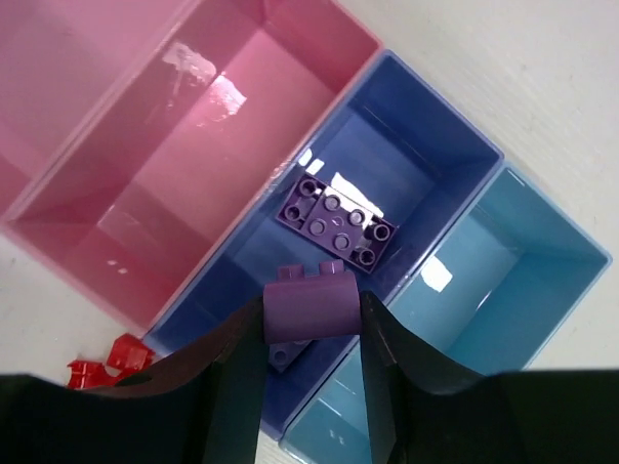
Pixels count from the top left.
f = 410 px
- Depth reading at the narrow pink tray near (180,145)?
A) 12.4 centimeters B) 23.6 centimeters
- B
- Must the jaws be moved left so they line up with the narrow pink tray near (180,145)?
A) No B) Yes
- B
